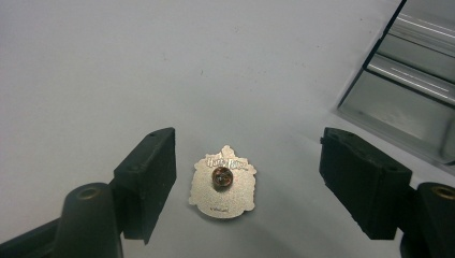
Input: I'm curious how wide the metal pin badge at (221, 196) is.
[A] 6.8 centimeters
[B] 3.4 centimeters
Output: B
